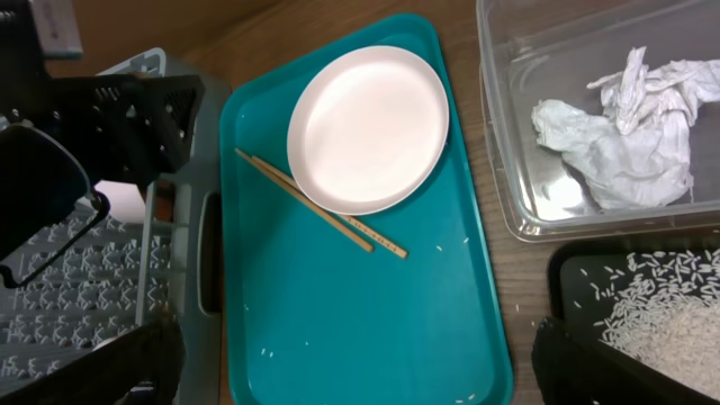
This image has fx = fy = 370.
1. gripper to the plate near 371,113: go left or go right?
right
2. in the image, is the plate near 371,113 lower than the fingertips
no
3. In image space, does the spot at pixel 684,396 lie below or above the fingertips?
below
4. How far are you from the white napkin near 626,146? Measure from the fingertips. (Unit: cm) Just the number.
26.8
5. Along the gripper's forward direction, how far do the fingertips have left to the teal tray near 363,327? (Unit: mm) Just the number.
209
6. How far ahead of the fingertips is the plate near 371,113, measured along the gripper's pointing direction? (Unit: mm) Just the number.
336
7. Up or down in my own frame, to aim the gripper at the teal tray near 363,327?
down
